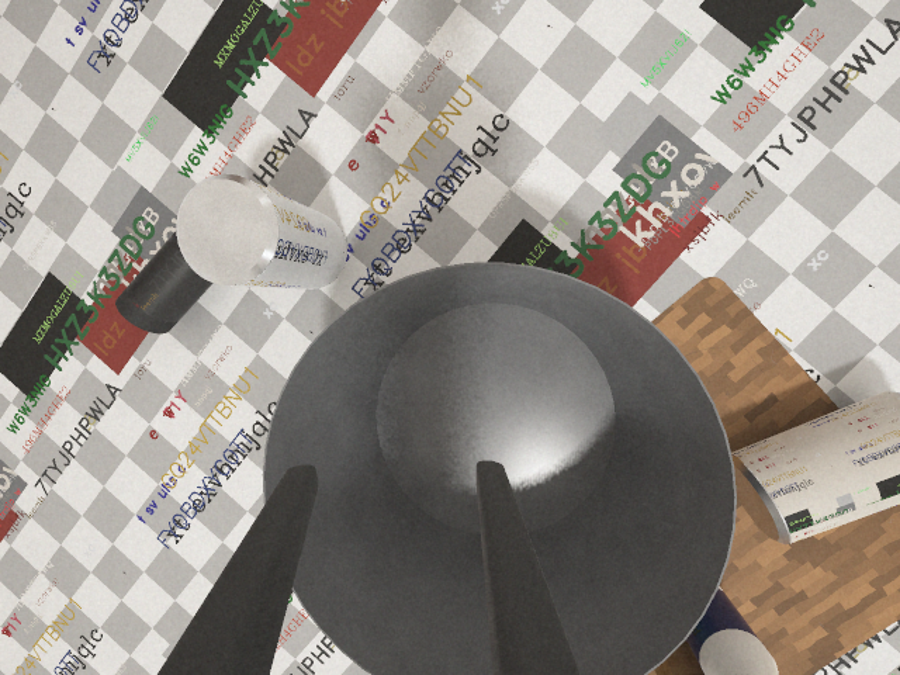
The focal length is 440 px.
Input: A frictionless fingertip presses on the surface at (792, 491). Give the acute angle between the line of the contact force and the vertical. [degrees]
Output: 25°
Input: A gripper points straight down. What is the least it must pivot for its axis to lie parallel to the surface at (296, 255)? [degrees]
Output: 0°
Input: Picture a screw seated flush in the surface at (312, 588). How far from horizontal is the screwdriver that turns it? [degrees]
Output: 1°
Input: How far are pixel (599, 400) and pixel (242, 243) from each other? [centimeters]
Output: 28 cm
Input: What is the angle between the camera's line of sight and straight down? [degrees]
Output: 9°
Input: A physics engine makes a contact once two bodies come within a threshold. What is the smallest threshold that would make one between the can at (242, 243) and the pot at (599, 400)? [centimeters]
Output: 6 cm
